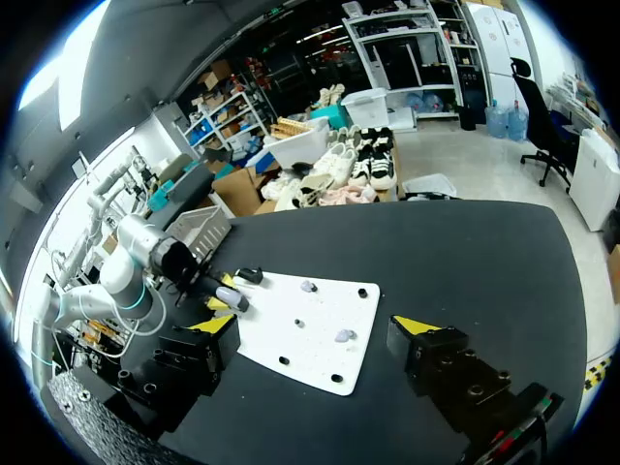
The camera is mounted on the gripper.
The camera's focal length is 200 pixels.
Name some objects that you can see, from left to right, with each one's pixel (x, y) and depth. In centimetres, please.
- gray plastic basket: [201, 231]; 49.4 cm
- cardboard box: [232, 129]; 327.5 cm
- cardboard box: [236, 189]; 160.9 cm
- white plastic bin: [309, 146]; 113.5 cm
- white sneaker: [312, 187]; 85.6 cm
- white board: [315, 332]; 26.5 cm
- white sneaker: [325, 165]; 95.4 cm
- white sneaker: [341, 170]; 92.0 cm
- black sneaker: [360, 174]; 84.5 cm
- white plastic bin: [366, 108]; 108.2 cm
- black sneaker: [383, 172]; 78.2 cm

